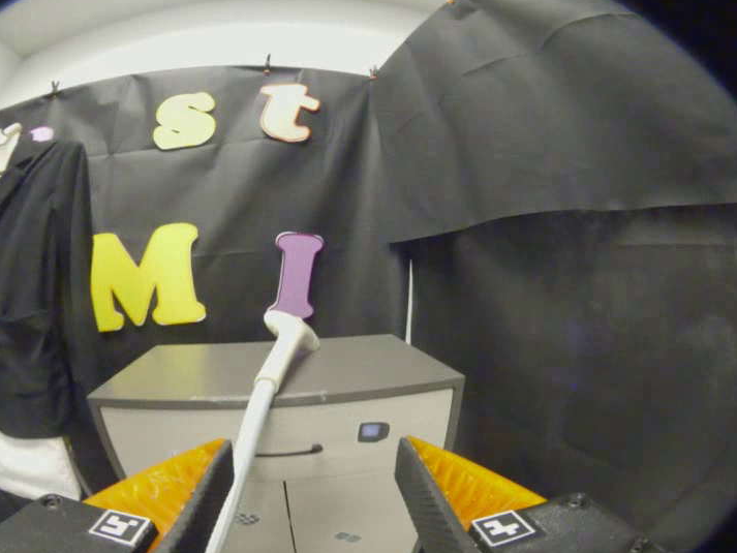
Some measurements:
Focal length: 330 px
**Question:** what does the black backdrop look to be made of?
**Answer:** It looks like thin black fabric or sheeting.

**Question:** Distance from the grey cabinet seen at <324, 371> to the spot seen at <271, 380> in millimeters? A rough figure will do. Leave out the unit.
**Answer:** 119

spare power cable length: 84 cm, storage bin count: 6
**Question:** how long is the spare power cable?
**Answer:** The spare power cable is 84 cm long.

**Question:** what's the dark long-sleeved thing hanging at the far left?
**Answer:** A dark jacket.

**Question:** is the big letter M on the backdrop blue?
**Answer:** No, the M is yellow.

